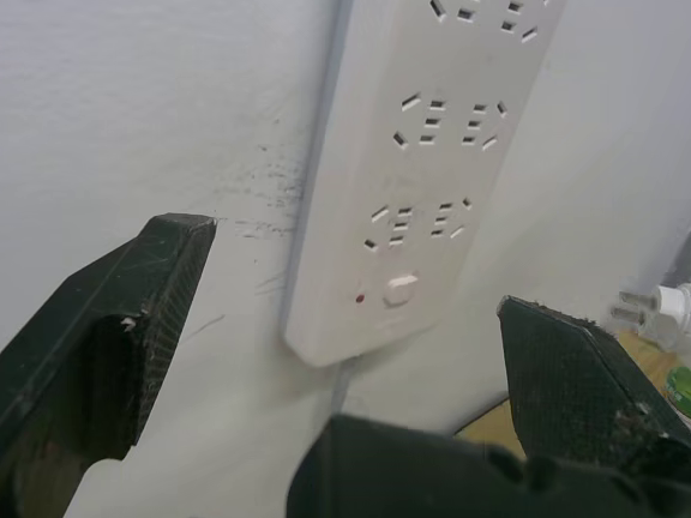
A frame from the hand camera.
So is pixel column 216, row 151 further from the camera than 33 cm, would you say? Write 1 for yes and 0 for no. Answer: 0
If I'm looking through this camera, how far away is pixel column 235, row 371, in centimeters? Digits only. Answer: 18.6
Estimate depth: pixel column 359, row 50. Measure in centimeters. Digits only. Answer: 13.6
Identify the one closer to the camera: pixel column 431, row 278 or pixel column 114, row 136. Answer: pixel column 114, row 136
